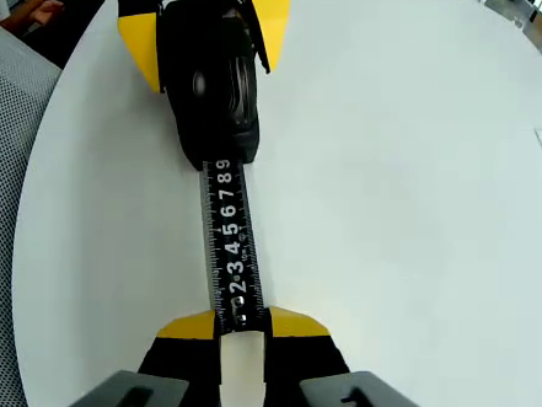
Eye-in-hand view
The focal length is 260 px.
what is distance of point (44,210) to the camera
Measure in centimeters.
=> It's about 13.9 cm away.
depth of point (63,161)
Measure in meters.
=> I'd say 0.154 m.
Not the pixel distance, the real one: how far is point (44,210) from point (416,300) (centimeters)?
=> Close to 26.0 cm.
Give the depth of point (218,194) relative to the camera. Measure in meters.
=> Roughly 0.138 m.
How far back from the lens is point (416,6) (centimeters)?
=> Looks like 26.9 cm.
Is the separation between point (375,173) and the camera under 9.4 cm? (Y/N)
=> N
